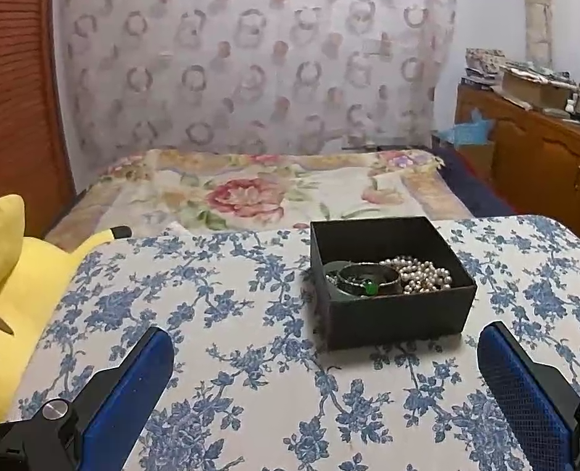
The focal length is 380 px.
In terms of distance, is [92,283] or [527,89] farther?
[527,89]

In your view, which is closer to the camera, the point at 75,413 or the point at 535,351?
the point at 75,413

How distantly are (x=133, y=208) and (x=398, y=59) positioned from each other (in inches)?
67.54

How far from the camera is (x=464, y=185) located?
1272 mm

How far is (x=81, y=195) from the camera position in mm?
1240

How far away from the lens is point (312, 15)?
1.852m

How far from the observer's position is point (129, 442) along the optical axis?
0.262 feet

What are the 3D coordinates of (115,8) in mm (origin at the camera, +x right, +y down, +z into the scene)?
(-1010, -1235, 1678)

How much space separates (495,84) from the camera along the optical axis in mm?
1817

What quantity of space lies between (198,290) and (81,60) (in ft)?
6.843

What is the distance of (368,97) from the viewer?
211.3cm

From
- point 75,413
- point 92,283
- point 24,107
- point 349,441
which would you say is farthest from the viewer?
point 24,107

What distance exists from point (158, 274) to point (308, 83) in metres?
1.892

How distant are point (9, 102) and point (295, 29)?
1.564m

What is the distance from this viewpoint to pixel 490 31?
194.6 cm

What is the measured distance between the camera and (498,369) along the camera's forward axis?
0.092 m

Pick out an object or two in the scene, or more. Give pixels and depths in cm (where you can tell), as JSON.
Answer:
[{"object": "floral cloth", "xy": [328, 450], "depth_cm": 23.0}, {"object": "black box", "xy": [393, 290]}, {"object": "pearl strand", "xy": [421, 275]}]

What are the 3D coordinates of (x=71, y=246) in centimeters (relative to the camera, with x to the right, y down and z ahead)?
(-57.1, 3.4, 87.5)
